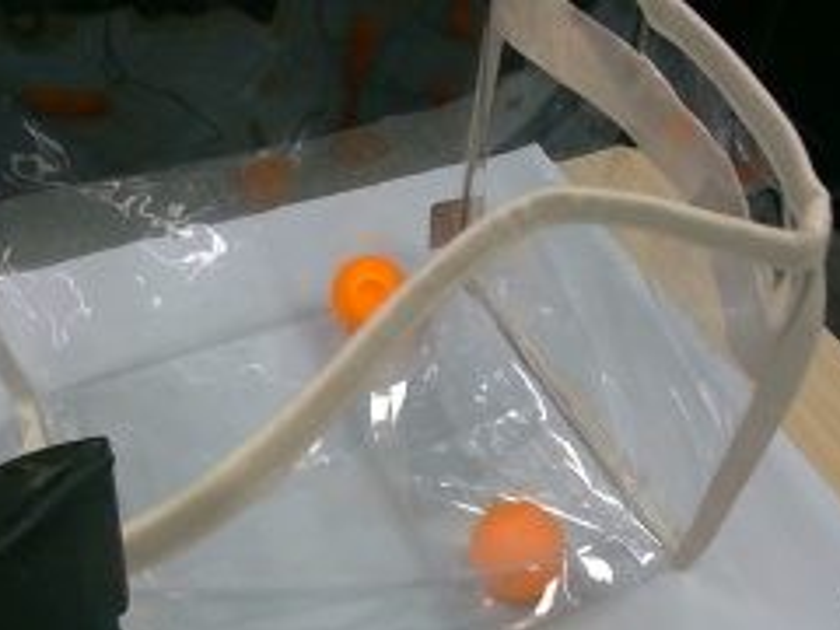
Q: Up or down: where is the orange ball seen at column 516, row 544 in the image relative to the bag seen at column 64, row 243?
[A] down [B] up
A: A
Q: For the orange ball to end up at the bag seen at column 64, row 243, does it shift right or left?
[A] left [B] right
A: A
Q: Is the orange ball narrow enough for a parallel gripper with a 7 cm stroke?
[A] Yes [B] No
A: A
